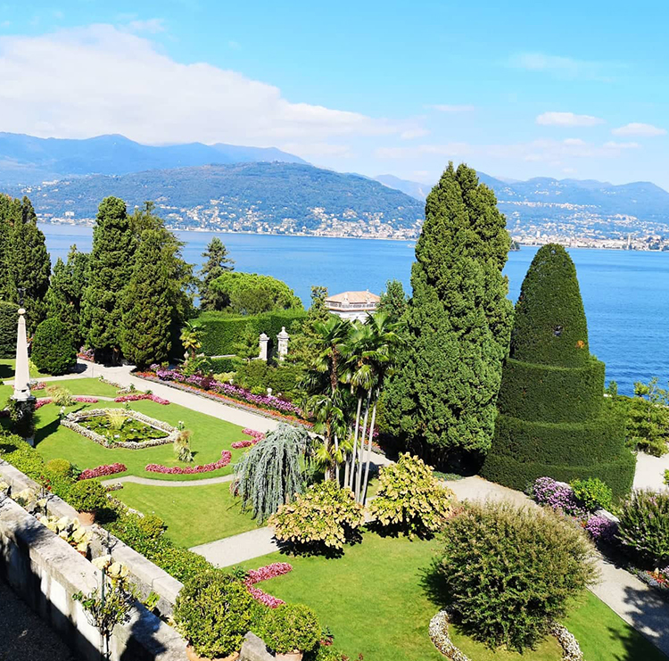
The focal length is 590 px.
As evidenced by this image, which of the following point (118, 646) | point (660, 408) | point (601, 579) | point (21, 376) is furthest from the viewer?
point (660, 408)

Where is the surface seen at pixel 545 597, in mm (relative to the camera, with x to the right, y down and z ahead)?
(3768, 4764, 10617)

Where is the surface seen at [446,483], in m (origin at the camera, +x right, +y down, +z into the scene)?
(4.02, 5.48, 21.34)

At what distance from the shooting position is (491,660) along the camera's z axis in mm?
11266

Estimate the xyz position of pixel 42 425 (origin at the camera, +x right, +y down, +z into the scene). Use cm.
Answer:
(-1218, 398, 2478)

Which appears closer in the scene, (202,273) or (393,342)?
(393,342)

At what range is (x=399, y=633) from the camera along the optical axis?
11875 mm

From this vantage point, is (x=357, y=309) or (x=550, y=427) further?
(x=357, y=309)

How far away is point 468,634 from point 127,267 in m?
31.7

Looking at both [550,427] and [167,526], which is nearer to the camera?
[167,526]

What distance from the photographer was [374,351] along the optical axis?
15.5m

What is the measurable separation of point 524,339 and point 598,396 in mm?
3091

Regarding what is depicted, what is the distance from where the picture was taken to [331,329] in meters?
15.5

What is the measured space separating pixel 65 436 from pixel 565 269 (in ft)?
65.1

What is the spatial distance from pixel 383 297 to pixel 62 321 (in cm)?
2292

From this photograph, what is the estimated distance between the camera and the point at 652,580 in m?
15.0

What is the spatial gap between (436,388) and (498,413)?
2.81m

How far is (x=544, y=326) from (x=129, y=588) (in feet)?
51.0

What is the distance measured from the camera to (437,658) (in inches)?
439

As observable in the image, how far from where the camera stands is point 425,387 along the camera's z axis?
66.8 ft

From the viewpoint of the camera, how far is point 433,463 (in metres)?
22.5

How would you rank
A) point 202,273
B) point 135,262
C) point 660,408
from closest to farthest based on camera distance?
1. point 660,408
2. point 135,262
3. point 202,273

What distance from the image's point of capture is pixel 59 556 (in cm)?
921
